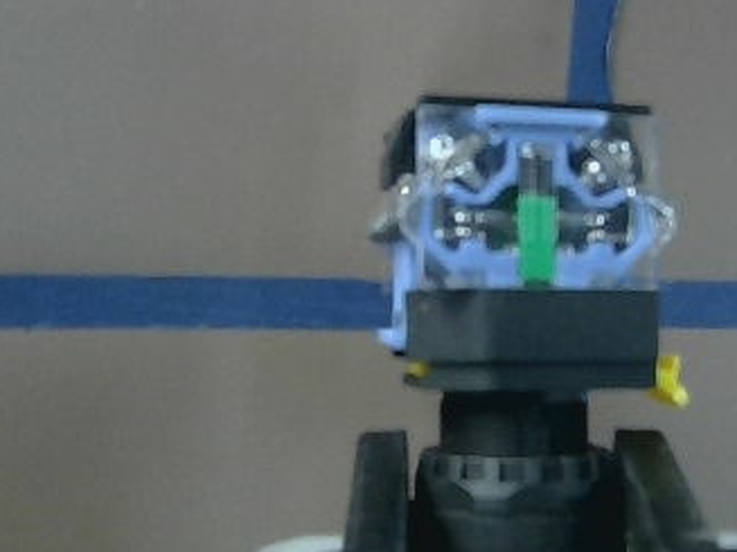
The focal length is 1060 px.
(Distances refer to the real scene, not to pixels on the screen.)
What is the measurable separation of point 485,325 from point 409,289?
0.041 ft

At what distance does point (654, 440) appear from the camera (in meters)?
0.151

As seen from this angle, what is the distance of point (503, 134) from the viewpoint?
0.440 feet

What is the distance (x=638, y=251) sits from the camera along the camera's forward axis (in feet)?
0.441

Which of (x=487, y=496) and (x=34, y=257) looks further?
(x=34, y=257)

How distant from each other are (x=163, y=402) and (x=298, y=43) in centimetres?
6.5

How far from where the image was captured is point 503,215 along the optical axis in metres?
0.133

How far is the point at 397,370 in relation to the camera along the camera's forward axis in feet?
0.632

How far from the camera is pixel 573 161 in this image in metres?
0.135

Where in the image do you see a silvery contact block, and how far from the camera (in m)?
(524, 237), 0.132 m

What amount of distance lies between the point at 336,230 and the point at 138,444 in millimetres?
50

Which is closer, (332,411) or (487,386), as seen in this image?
(487,386)

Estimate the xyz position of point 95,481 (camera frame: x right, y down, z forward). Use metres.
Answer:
(-0.046, 0.035, 0.184)

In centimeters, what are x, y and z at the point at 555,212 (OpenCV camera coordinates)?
(2.4, -0.8, 13.2)

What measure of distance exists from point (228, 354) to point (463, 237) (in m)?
0.066

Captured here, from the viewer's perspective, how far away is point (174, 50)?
0.176 m

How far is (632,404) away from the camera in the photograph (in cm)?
20.0

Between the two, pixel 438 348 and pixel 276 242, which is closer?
pixel 438 348
